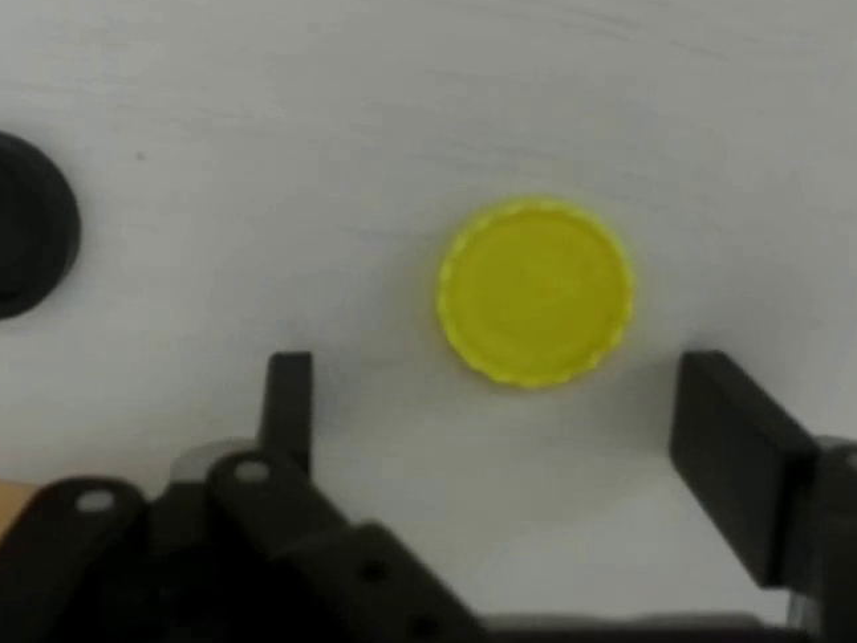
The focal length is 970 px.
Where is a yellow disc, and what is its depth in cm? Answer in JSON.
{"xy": [533, 285], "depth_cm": 16.1}
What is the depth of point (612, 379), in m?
0.17
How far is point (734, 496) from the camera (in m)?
0.15
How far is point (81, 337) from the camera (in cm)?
17.4
